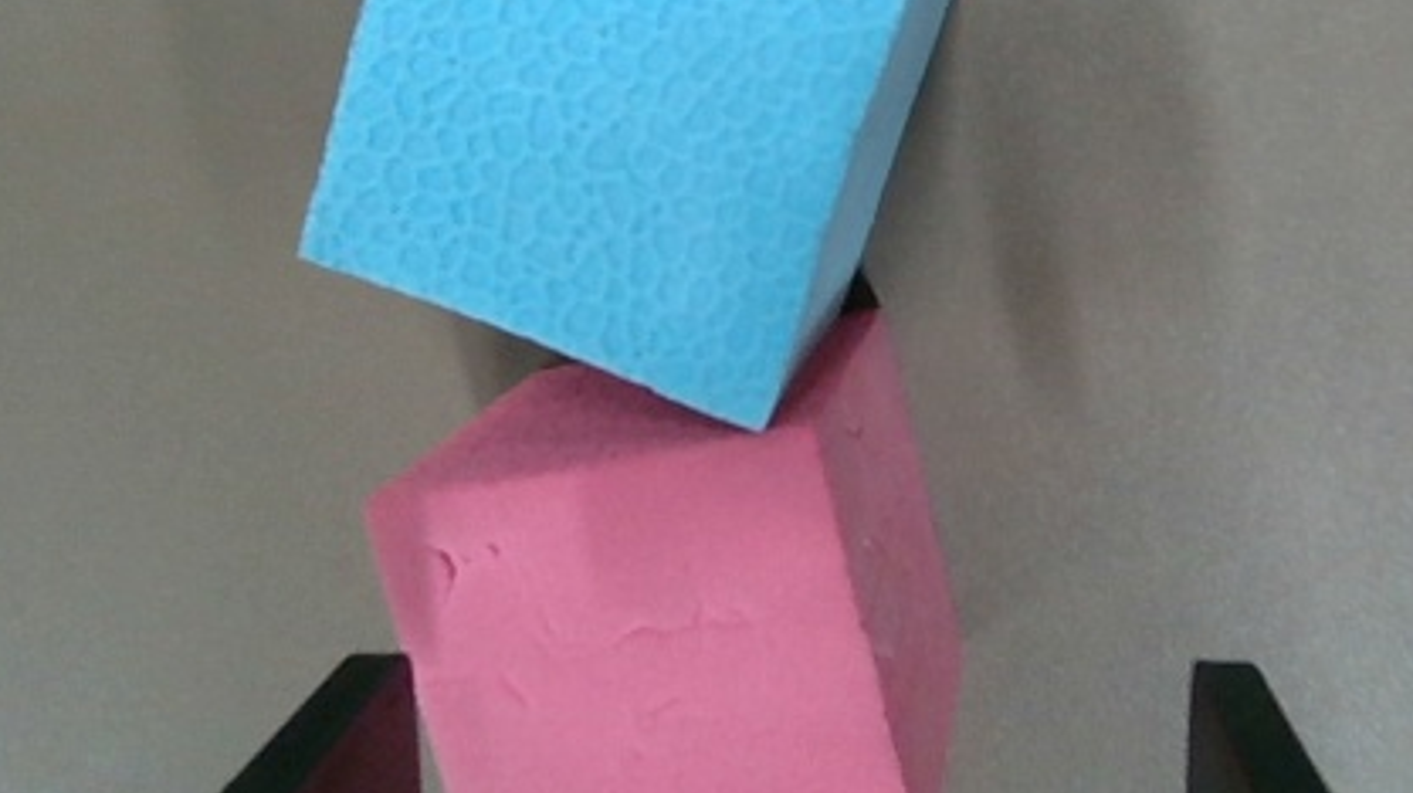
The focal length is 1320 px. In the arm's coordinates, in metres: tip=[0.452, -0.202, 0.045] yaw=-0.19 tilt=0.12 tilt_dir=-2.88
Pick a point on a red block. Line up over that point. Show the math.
Red block: at (682, 665)
Going straight down, the gripper lands at: (802, 734)
Error right in the image ≈ -0.013 m
Error up in the image ≈ 0.012 m
Image right, in the arm's axes = (cos(yaw), sin(yaw)) = (cos(-0.19), sin(-0.19)) = (0.982, -0.189)
Image up, in the arm's axes = (-sin(yaw), cos(yaw)) = (0.189, 0.982)
Move = error right × image right + error up × image up = -0.013 × (0.982, -0.189) + 0.012 × (0.189, 0.982) = (-0.010, 0.014) m
Target = tip + move = (0.452, -0.202) + (-0.010, 0.014) = (0.442, -0.188) m
Distance to move = √((-0.010)² + 0.014²) = 0.017 m
Lined up already (within 0.02 m)? 0.017 < 0.02, so yes
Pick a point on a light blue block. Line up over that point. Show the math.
Light blue block: at (618, 144)
Going straight down, the gripper lands at: (802, 734)
Error right in the image ≈ -0.017 m
Error up in the image ≈ 0.075 m
Image right, in the arm's axes = (cos(yaw), sin(yaw)) = (cos(-0.19), sin(-0.19)) = (0.982, -0.189)
Image up, in the arm's axes = (-sin(yaw), cos(yaw)) = (0.189, 0.982)
Move = error right × image right + error up × image up = -0.017 × (0.982, -0.189) + 0.075 × (0.189, 0.982) = (-0.003, 0.077) m
Target = tip + move = (0.452, -0.202) + (-0.003, 0.077) = (0.449, -0.125) m
Distance to move = √((-0.003)² + 0.077²) = 0.077 m
Lined up already (within 0.02 m)? 0.077 ≥ 0.02, so no
